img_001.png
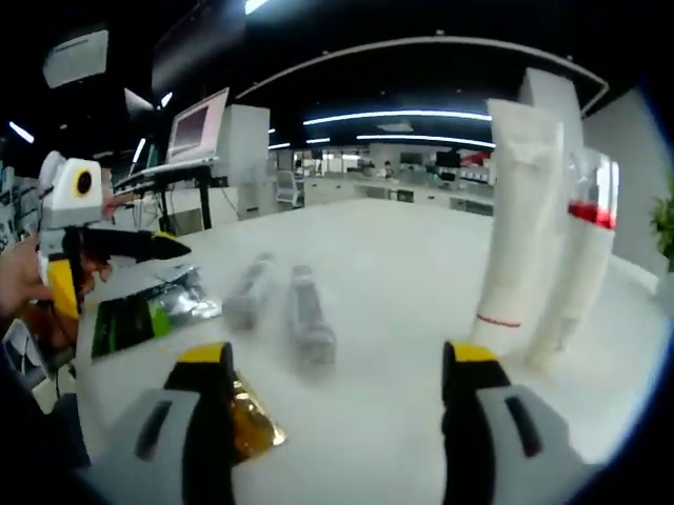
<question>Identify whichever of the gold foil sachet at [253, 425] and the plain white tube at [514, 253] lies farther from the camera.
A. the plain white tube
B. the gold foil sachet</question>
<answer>A.</answer>
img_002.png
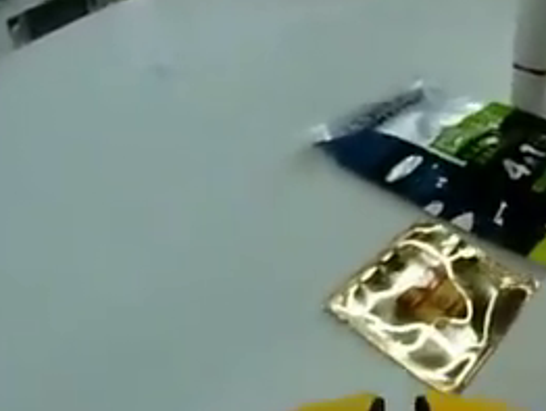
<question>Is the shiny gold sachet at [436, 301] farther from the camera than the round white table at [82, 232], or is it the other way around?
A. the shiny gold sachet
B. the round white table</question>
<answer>B.</answer>
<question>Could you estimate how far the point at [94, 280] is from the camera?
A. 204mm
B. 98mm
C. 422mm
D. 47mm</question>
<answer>A.</answer>
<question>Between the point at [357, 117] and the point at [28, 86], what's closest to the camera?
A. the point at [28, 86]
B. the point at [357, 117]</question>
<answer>B.</answer>
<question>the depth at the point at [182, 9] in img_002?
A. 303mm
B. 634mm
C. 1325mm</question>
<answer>B.</answer>
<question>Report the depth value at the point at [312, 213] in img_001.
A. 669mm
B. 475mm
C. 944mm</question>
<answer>A.</answer>
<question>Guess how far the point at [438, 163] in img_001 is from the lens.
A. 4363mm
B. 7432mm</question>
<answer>A.</answer>
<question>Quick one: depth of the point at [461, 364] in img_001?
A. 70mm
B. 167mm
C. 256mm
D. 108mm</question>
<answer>A.</answer>
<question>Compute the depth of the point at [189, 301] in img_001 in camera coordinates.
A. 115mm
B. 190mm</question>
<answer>B.</answer>
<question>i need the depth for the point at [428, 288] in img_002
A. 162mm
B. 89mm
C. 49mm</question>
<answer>A.</answer>
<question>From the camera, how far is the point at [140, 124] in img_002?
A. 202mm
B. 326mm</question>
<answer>B.</answer>
